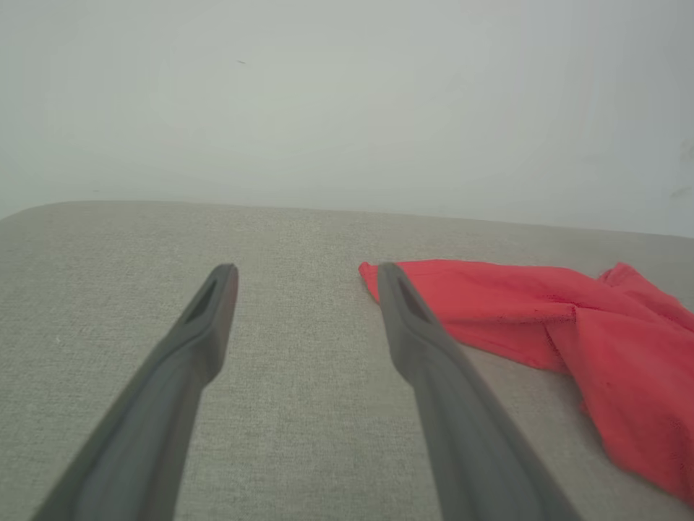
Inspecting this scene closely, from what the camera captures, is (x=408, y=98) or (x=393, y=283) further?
(x=408, y=98)

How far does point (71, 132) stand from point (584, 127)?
0.879 meters

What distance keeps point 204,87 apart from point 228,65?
5.2cm

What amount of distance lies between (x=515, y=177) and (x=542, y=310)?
1.570 ft

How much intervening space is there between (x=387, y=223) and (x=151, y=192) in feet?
1.439

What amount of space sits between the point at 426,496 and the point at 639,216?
0.811m

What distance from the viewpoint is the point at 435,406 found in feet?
0.230

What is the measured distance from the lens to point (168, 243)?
1.182 feet

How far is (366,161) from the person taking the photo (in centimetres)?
62.3

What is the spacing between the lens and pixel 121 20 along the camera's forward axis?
1.535 ft

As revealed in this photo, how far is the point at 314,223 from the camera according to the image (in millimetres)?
437

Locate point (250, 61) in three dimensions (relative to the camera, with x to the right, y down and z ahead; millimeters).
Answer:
(-147, -304, 518)

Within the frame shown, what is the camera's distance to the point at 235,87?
0.536 meters

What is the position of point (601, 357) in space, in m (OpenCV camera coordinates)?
(0.161, 0.061, 0.234)

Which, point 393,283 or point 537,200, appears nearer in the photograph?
point 393,283

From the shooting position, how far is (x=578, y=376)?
0.246 metres

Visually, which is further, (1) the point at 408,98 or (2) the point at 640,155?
(2) the point at 640,155

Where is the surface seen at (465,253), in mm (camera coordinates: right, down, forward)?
(130, -8, 406)

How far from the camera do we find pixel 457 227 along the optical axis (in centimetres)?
47.3

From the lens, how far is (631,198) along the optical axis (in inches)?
28.41

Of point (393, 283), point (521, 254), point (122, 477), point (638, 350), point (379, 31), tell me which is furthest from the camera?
point (379, 31)

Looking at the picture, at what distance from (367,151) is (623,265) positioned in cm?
39.6

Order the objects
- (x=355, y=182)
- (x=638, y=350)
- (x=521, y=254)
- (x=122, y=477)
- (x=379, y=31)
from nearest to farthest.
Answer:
(x=122, y=477), (x=638, y=350), (x=521, y=254), (x=379, y=31), (x=355, y=182)
